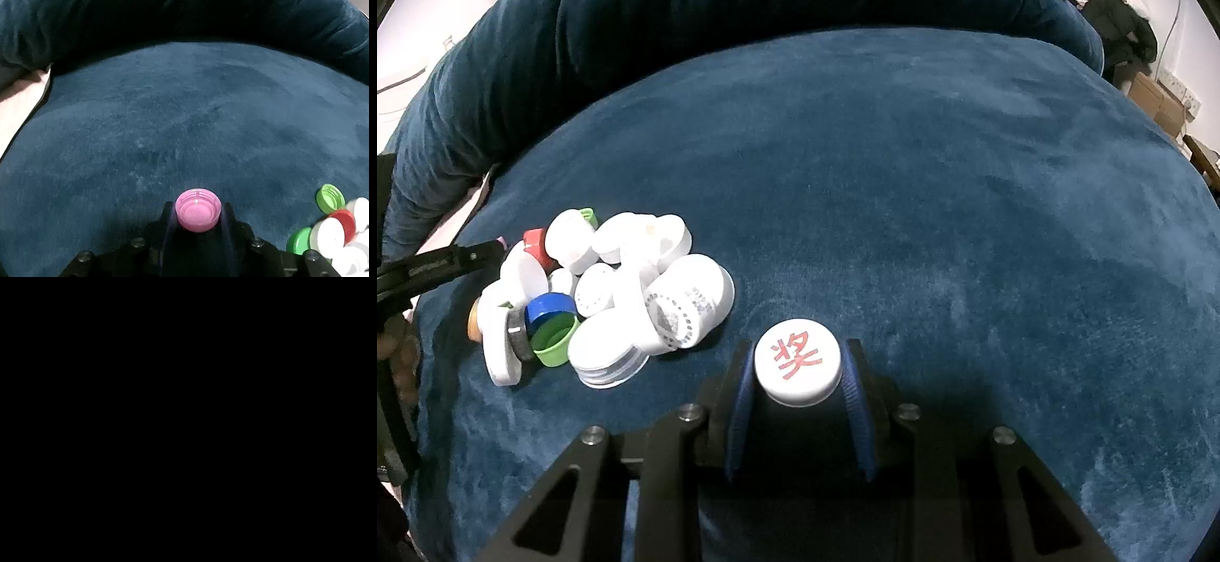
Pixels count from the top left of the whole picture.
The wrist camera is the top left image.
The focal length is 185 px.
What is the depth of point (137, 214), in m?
0.124
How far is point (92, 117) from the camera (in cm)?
17.8
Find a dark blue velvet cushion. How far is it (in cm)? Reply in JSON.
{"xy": [201, 117], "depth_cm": 19.2}
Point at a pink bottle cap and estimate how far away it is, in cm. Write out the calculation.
Pixel: (198, 214)
Endpoints: (196, 232), (199, 188)
Apparent size = √((199 - 196)² + (232 - 188)²) = 44 px
Physical size ≈ 3.0 cm
Distance from the camera = focal length · physical size / apparent size = 185 · 3.0 / 44 = 12.6 cm
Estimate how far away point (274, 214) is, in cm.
13.5
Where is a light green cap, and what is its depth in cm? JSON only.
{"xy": [330, 198], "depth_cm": 13.5}
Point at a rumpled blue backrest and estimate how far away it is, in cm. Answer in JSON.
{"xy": [141, 12], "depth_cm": 20.7}
